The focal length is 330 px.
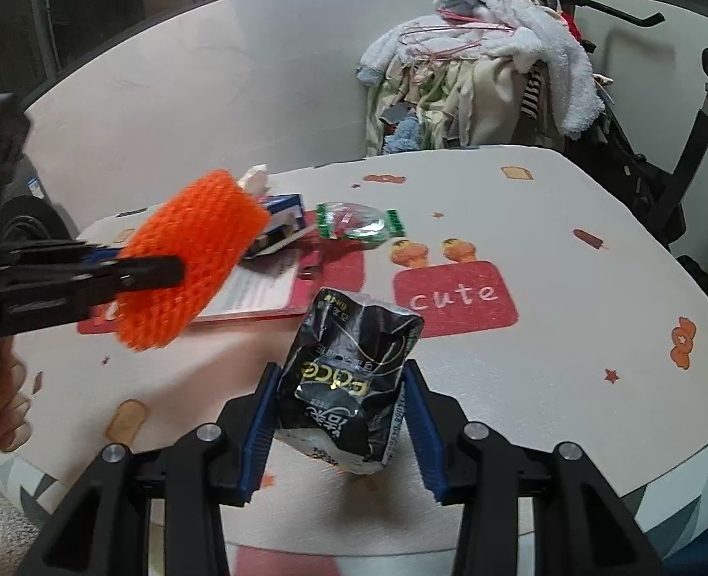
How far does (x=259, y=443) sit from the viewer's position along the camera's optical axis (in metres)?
0.079

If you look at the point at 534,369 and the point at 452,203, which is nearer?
the point at 534,369

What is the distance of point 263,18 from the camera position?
79.1 cm

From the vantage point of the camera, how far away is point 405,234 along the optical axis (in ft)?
1.068

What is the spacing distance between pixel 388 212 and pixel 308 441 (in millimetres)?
295

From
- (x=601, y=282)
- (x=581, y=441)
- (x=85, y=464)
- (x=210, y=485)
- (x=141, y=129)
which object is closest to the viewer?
(x=210, y=485)

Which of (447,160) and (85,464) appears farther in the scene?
(447,160)

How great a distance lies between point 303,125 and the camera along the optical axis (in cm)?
108.3

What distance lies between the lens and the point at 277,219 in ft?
1.007

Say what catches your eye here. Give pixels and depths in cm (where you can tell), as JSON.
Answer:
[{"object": "crumpled black snack bag", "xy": [352, 375], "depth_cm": 11.2}, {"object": "green-edged clear wrapper", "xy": [360, 222]}]

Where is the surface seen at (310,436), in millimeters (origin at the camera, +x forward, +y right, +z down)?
(105, -15, 52)

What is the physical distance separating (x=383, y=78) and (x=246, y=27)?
507 mm

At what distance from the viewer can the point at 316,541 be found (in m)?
0.136

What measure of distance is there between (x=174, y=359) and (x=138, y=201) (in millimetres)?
1140

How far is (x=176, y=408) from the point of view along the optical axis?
8.31 inches

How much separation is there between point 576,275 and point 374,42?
109.4cm

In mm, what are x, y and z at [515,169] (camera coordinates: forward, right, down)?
(409, 234, -170)

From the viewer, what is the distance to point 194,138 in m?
0.992
